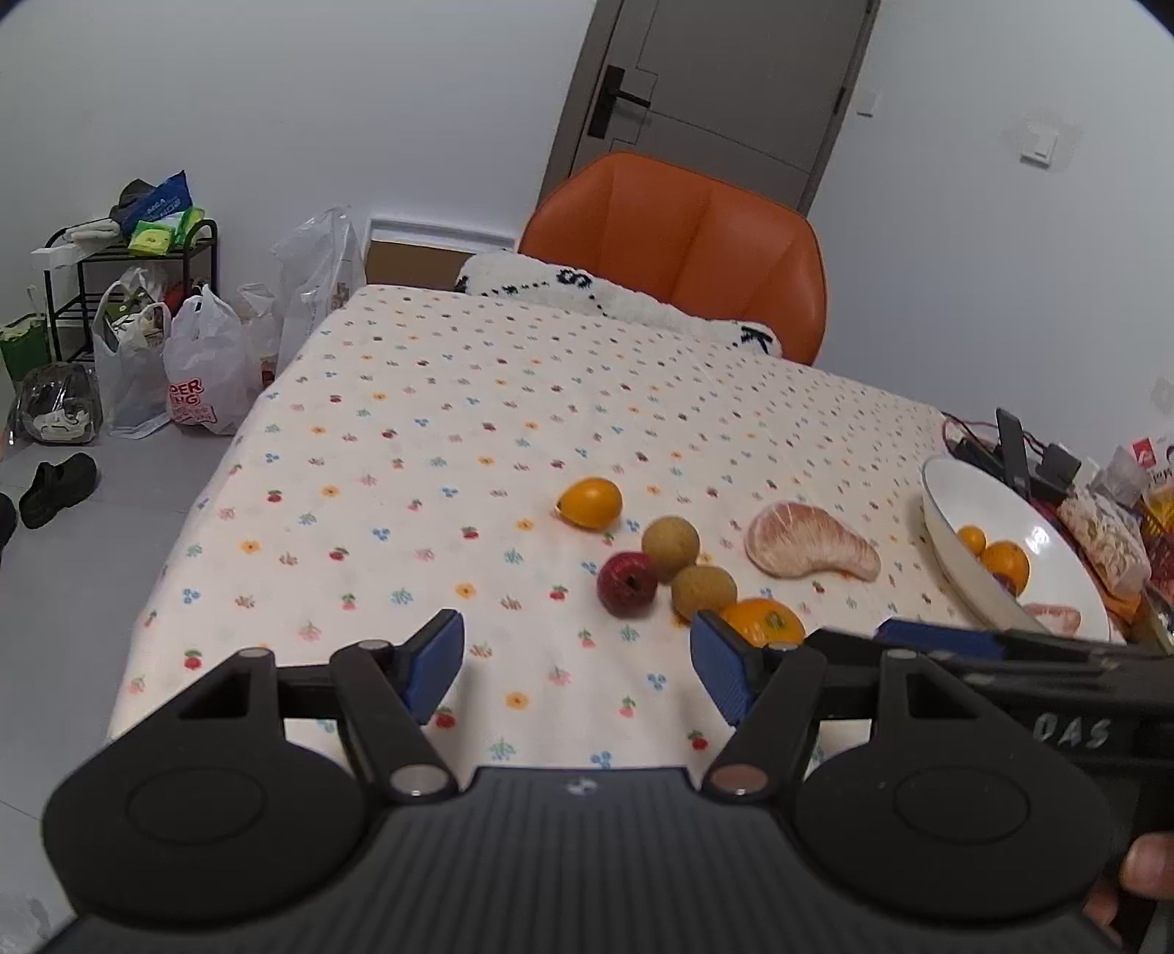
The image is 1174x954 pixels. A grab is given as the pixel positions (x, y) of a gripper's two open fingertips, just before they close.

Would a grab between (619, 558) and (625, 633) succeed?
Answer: Yes

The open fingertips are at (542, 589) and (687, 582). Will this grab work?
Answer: No

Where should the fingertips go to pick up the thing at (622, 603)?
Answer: [[536, 587], [698, 596]]

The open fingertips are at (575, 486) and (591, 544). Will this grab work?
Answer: Yes

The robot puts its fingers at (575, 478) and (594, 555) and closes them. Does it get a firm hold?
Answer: Yes

